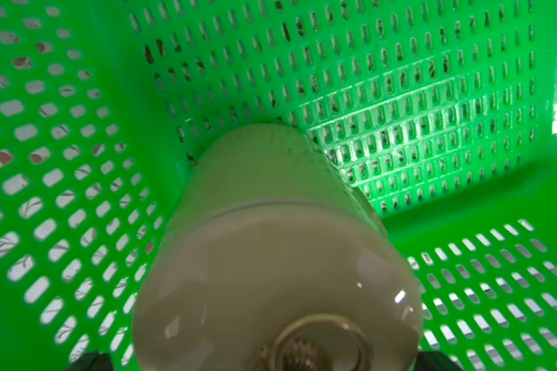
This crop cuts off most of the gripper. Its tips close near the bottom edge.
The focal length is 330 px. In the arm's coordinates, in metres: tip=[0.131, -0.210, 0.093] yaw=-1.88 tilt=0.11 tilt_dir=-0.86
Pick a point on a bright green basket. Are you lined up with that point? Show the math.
Bright green basket: pixel (507, 51)
Where the gripper would land: (272, 369)
Offset right in the image ~ 0.113 m
Offset up in the image ~ 0.080 m
Image right, in the arm's axes = (cos(yaw), sin(yaw)) = (cos(-1.88), sin(-1.88)) = (-0.304, -0.953)
Image up, in the arm's axes = (-sin(yaw), cos(yaw)) = (0.953, -0.304)
Move = offset right * image right + offset up * image up = 0.113 * (-0.304, -0.953) + 0.080 * (0.953, -0.304) = (0.042, -0.132) m
Target = tip + move = (0.131, -0.210) + (0.042, -0.132) = (0.173, -0.342) m
Length of the move = sqrt(0.042**2 + (-0.132)**2) = 0.139 m
Lined up (within 0.02 m)? 0.139 >= 0.02, so no
